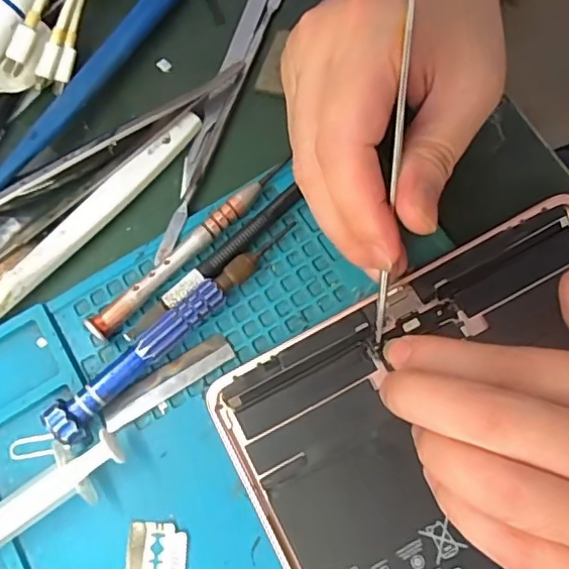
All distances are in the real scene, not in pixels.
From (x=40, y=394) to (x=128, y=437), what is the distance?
4.0 cm

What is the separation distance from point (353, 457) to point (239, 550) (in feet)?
0.178

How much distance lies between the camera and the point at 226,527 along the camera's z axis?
0.697 ft

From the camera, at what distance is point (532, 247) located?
0.767 feet

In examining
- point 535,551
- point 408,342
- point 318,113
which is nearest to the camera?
point 535,551

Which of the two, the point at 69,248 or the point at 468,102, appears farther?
the point at 69,248

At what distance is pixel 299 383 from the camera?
226mm

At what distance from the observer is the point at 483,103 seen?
202 mm

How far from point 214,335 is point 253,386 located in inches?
1.13

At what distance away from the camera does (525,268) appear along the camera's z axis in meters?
0.233

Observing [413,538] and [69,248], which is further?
[69,248]

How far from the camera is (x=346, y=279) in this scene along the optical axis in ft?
0.786

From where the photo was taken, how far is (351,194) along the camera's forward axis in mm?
190

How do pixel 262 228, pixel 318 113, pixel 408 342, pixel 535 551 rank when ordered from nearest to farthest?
pixel 535 551 < pixel 318 113 < pixel 408 342 < pixel 262 228

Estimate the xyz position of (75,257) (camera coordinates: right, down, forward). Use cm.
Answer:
(-9.2, -1.2, 25.0)

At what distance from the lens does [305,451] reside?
218 millimetres

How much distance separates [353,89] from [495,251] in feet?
0.314

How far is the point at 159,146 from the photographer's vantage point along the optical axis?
0.260m

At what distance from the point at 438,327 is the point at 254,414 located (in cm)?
8.1

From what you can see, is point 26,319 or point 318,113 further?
point 26,319

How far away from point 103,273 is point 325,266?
0.316ft

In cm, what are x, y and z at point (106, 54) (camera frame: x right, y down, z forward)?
(-8.5, -11.0, 27.1)

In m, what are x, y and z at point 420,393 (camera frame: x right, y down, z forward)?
(0.044, 0.036, 0.186)
